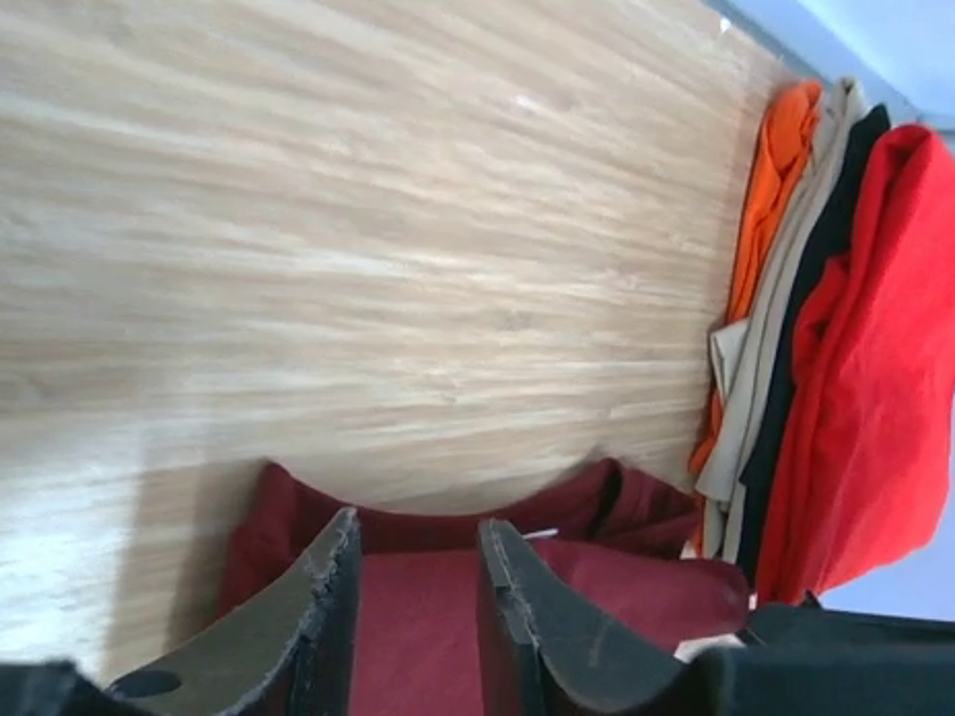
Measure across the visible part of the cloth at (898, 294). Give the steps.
True size ≈ 20.2 cm
Opposite edges: (829, 588), (936, 135)
Size in pixels = √((936 - 829)² + (588 - 135)²) = 465 px
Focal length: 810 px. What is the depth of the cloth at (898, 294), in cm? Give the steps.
Depth = focal length × true size / size in pixels = 810 × 20.2 / 465 = 35.2 cm
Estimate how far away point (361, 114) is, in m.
0.192
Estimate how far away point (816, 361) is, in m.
0.339
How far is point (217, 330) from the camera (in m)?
0.177
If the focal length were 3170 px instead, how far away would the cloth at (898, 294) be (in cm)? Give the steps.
Depth = focal length × true size / size in pixels = 3170 × 20.2 / 465 = 137.7 cm
